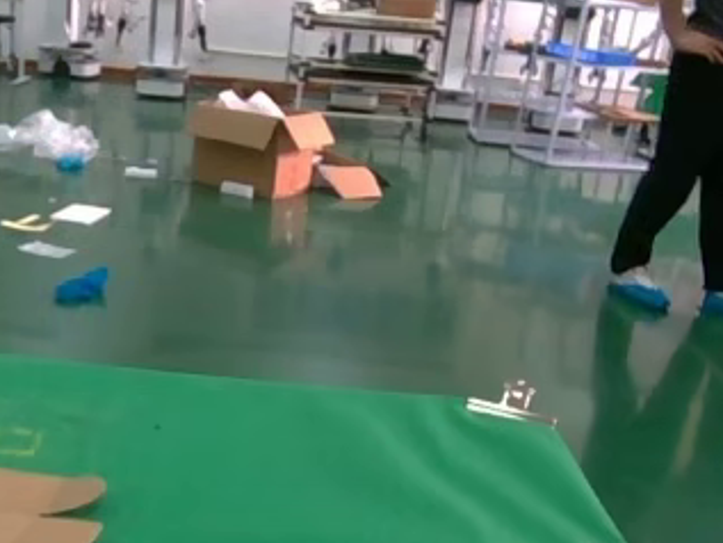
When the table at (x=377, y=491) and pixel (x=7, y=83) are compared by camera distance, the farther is pixel (x=7, y=83).
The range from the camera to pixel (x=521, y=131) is 6.09 m.
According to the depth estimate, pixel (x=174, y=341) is 2.72 m from the camera.
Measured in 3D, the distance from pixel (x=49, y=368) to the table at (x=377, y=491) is 0.32 m.
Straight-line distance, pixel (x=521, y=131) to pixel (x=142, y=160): 2.61 m.
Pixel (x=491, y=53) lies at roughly 5.92 m from the camera.
